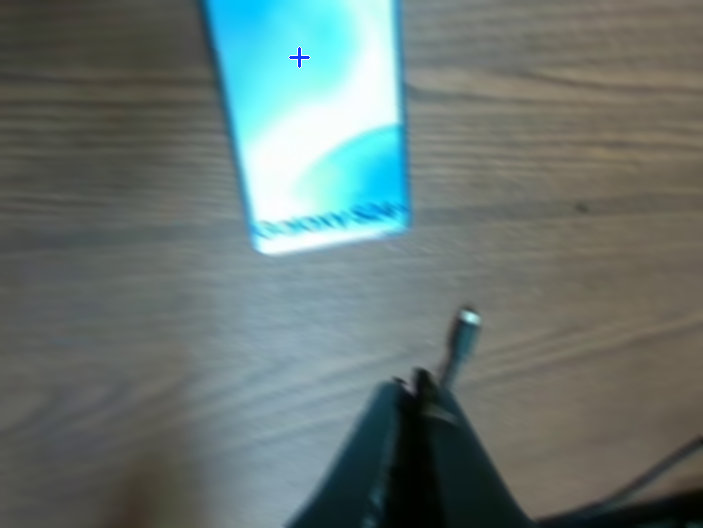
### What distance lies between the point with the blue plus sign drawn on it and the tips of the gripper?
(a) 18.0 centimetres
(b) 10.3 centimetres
a

